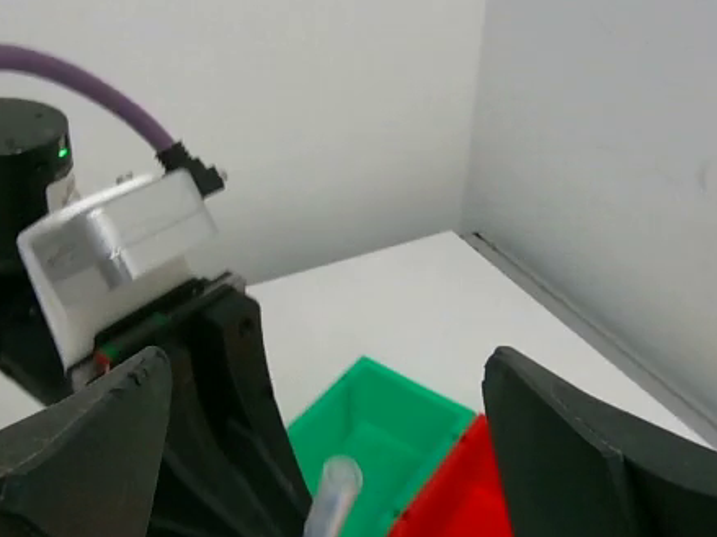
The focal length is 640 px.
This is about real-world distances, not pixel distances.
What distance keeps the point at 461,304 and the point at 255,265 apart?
12.23 inches

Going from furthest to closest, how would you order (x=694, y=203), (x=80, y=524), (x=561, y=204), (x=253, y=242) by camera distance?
(x=253, y=242) > (x=561, y=204) > (x=694, y=203) > (x=80, y=524)

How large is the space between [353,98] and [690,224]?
0.439 metres

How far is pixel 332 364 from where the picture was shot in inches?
27.68

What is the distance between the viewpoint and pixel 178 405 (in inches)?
8.50

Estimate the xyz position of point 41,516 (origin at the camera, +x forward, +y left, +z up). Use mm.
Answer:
(81, 41, -32)

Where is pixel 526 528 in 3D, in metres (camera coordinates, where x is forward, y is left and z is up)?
(0.119, -0.031, -0.048)

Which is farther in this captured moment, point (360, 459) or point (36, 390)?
point (360, 459)

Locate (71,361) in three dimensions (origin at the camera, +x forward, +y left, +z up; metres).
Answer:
(0.210, 0.096, -0.031)

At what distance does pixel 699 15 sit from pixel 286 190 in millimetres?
524

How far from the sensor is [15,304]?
25.5cm

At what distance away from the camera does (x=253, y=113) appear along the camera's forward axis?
0.810m

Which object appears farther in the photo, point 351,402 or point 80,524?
point 351,402

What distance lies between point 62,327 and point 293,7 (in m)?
0.650

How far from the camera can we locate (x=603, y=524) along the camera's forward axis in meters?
0.086

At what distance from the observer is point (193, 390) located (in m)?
0.221

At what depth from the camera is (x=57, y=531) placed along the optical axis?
86 millimetres

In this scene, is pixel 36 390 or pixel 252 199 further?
pixel 252 199

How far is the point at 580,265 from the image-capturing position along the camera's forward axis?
0.847 m

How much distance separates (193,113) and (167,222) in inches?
24.82

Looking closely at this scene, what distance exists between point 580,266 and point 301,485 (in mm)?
678

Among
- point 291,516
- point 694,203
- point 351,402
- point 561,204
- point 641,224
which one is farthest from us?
point 561,204

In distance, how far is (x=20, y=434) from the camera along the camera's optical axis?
9.2cm
